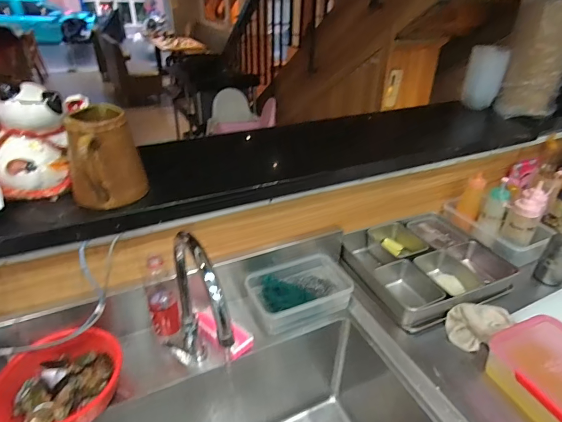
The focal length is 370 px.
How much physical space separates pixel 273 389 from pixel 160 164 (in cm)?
73.9

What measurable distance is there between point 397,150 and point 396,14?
540mm

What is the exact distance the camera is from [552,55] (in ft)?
3.505

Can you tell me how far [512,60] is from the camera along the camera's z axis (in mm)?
1131

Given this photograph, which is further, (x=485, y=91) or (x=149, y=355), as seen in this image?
(x=485, y=91)

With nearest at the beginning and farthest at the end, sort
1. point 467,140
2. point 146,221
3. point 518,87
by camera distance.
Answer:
point 146,221 → point 518,87 → point 467,140

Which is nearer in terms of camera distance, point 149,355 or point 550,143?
point 149,355

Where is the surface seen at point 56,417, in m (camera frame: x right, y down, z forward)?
(-0.371, 0.342, 0.610)

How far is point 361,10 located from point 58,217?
1.531 metres

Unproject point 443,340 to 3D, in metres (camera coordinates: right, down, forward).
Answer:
(0.337, 0.269, 0.767)

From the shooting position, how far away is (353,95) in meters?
1.832

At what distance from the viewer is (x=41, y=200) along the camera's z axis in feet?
2.218

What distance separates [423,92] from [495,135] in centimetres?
64.4

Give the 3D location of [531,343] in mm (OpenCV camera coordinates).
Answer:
(453, 239, 669)

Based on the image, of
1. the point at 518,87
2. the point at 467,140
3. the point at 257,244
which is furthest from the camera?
the point at 467,140

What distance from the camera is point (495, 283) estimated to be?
89.6 cm

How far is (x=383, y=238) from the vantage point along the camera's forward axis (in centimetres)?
103.7

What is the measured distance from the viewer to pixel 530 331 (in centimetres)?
68.9

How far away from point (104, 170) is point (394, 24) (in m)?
1.336

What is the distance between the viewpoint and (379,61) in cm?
160.0

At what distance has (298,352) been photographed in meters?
0.970

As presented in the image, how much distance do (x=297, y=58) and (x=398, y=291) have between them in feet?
6.021

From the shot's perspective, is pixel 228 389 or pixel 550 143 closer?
pixel 228 389
